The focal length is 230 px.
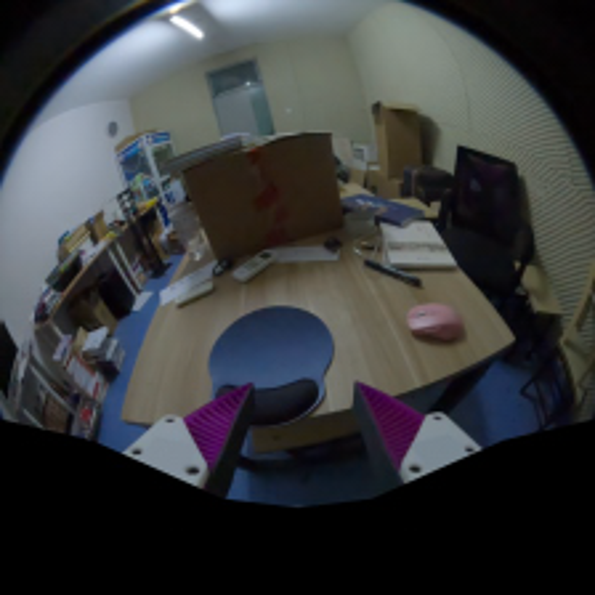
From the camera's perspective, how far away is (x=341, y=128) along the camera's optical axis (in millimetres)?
2956

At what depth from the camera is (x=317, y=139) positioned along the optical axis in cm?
52.2

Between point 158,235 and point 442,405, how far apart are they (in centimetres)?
338.1

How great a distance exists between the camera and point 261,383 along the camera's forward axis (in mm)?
351

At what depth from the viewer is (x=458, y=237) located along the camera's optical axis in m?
1.049

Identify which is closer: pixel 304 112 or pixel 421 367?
pixel 421 367

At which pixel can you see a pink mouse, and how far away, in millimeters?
[434,322], 338 millimeters

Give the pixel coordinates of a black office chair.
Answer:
(490, 213)

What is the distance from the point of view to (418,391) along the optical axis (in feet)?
0.991

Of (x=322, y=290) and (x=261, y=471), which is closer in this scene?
(x=322, y=290)

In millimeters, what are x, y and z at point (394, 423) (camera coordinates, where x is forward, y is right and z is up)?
(99, 50, -65)

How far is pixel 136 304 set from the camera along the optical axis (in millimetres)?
2015

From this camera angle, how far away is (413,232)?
1.946 ft

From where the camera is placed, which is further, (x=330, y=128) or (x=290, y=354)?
(x=330, y=128)

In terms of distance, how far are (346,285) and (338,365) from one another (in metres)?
0.200

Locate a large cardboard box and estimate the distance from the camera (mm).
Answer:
(266, 192), 586 mm

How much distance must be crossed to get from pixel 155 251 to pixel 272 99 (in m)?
2.852

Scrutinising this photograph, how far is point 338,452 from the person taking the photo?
84.6 cm

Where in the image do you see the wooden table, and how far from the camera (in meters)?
[320,288], 0.510 meters

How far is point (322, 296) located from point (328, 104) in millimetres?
3766

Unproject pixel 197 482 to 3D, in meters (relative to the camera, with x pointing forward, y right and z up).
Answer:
(0.056, -0.036, -0.066)
